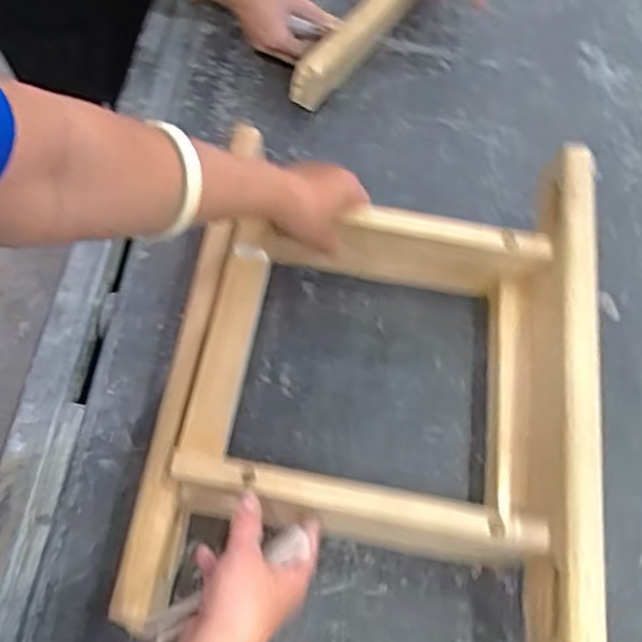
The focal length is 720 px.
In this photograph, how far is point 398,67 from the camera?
0.958 metres

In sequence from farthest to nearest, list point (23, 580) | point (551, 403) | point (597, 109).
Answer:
1. point (597, 109)
2. point (551, 403)
3. point (23, 580)

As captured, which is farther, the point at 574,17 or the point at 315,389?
the point at 574,17

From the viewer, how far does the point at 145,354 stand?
70.7 centimetres

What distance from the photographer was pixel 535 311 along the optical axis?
27.67 inches

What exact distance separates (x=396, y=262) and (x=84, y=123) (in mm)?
372

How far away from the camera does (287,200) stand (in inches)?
24.19

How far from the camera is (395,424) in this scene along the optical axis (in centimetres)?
69.0

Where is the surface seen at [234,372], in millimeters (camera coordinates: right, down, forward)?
(-74, 44, 615)

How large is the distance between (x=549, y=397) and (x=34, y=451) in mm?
478

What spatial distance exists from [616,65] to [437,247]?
45.6 centimetres

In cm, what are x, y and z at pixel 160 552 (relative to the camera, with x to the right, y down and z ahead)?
(-12.3, 17.8, 55.0)

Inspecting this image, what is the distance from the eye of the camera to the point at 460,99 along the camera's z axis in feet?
3.043

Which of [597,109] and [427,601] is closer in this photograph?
[427,601]

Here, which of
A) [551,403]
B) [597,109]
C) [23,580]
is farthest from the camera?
[597,109]

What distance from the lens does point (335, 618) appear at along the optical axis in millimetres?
601

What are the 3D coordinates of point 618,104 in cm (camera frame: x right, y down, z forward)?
(37.1, -27.0, 92.5)

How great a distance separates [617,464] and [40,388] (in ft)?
1.805

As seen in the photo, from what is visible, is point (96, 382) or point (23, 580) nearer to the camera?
point (23, 580)

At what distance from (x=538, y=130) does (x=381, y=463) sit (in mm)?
468

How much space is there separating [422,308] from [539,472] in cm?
19.4

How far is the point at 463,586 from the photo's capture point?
61.7 centimetres

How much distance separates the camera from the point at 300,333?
0.732m
